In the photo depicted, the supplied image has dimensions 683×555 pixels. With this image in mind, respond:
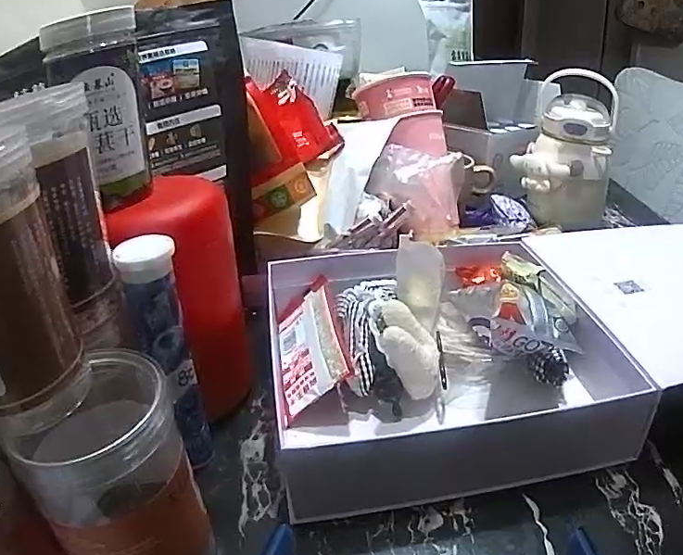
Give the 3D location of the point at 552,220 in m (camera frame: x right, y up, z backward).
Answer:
(0.246, 0.073, -0.641)

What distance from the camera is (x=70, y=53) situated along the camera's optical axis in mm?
274

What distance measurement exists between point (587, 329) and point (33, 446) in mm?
352

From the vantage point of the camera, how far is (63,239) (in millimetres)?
245

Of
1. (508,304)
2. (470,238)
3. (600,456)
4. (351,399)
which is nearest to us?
(600,456)

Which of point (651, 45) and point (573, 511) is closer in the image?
point (573, 511)

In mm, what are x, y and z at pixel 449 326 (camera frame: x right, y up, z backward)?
(83, -38, -436)

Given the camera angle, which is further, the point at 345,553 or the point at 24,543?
the point at 345,553

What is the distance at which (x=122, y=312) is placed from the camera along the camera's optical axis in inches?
11.23

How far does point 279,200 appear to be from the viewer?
0.48 metres

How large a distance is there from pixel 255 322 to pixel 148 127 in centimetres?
19.1

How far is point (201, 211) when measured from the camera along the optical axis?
0.33 metres

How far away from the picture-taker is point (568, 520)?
0.28m

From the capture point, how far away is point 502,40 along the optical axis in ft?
12.14

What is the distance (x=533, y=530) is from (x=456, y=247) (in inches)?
10.27

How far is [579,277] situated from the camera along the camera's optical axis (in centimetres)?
41.5

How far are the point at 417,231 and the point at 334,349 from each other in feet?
0.61

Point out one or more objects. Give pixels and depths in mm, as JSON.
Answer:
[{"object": "red canister", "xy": [192, 295], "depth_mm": 335}, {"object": "pale lilac box", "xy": [474, 461], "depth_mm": 294}, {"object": "red packet", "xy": [312, 359], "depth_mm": 389}, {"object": "kettle-shaped bottle", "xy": [572, 151], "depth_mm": 598}, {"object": "white plush toy", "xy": [410, 336], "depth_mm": 362}]
